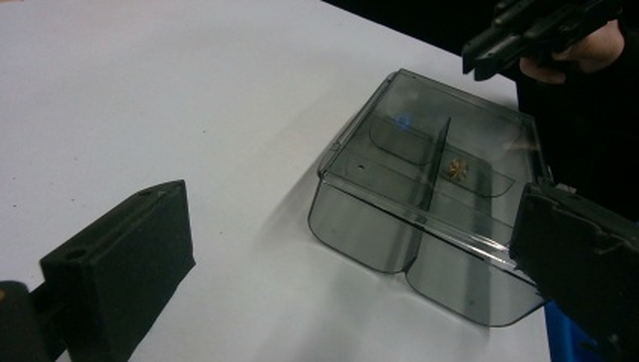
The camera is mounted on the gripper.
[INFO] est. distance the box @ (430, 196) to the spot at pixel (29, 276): 0.214 meters.
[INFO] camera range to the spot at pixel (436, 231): 0.155 meters.
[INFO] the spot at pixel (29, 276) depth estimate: 0.140 meters.
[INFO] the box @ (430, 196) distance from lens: 0.216 meters.
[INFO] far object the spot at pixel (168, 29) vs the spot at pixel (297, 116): The spot at pixel (168, 29).
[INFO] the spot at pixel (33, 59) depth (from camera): 0.251 meters.
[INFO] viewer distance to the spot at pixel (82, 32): 0.299 meters.
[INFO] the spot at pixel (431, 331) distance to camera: 0.168 meters.
